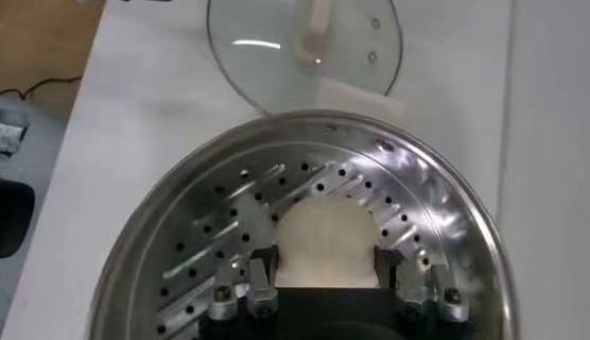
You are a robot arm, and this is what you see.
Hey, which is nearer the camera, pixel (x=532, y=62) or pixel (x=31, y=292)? pixel (x=31, y=292)
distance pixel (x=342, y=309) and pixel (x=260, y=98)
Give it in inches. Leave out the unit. 13.5
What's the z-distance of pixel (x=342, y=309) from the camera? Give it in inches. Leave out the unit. 5.8
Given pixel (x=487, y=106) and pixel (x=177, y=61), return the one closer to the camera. pixel (x=177, y=61)
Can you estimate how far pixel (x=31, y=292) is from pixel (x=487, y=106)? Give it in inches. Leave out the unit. 25.0
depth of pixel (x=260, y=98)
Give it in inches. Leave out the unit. 17.7
